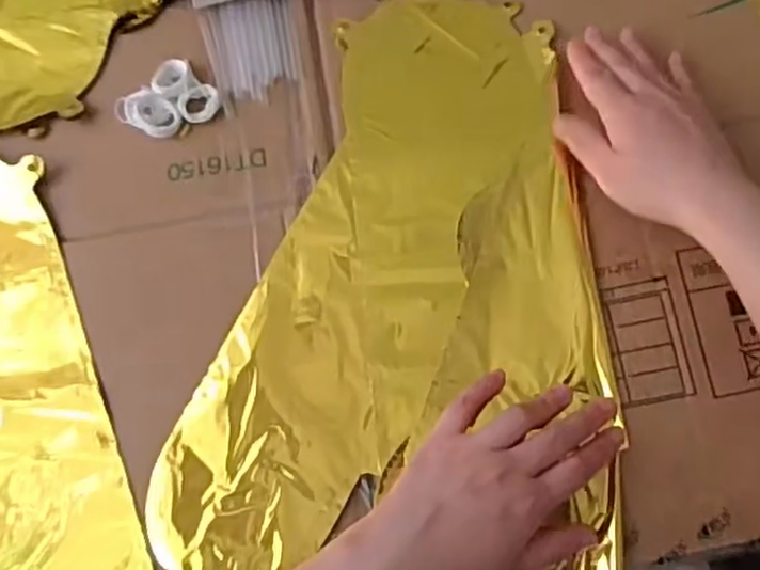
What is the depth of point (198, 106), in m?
0.462
